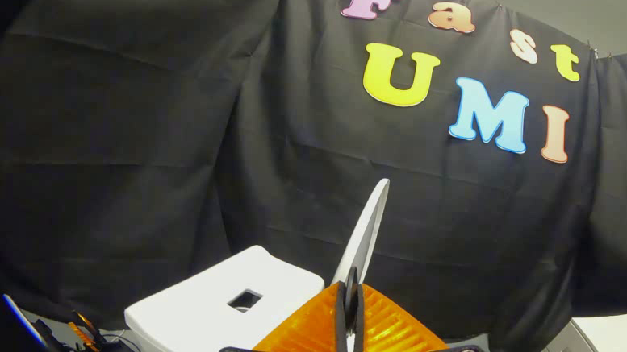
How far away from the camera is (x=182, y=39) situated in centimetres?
74.5

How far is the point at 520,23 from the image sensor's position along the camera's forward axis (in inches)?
34.14

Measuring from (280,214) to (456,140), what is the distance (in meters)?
0.786

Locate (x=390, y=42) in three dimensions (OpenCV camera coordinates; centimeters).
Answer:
(32.4, -70.2, 101.8)

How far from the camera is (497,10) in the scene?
2.973 ft

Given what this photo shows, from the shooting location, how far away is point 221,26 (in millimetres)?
874

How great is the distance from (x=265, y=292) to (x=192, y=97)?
0.808 meters

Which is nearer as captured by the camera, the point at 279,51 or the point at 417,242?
the point at 417,242

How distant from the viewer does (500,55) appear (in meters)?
0.895

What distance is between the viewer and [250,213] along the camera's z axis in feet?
3.478

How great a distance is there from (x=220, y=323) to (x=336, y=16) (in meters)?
1.376

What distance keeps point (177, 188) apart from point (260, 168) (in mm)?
349

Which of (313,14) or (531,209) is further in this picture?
(313,14)

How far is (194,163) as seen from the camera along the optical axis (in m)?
0.922

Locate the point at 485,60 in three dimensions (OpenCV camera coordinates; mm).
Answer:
(760, -622, 913)

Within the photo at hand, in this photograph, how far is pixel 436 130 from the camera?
3.113 feet

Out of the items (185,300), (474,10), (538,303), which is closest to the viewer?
(185,300)
